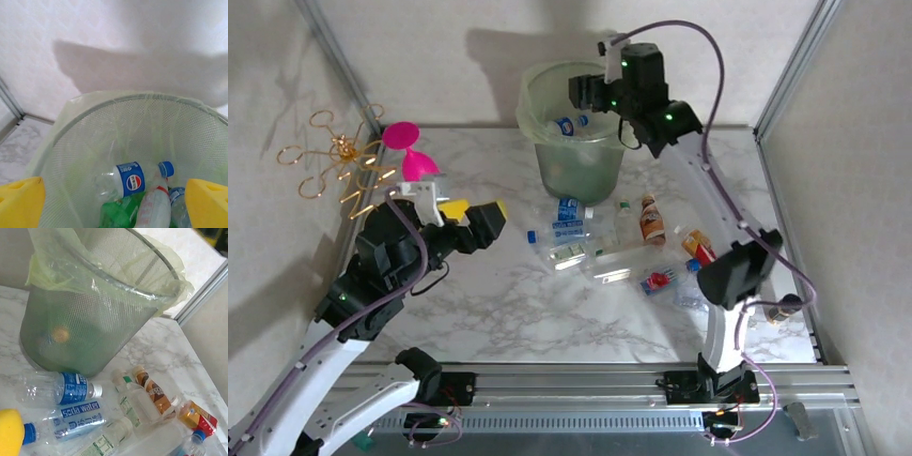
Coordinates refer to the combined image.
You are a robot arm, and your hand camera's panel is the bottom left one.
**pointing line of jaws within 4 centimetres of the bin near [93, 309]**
no

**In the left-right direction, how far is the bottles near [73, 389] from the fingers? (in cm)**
It comes to 12.1 centimetres to the left.

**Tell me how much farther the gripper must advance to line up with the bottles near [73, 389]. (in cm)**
Around 27.6 centimetres to go.

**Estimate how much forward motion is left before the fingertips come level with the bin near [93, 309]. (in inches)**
About 11.0 inches.

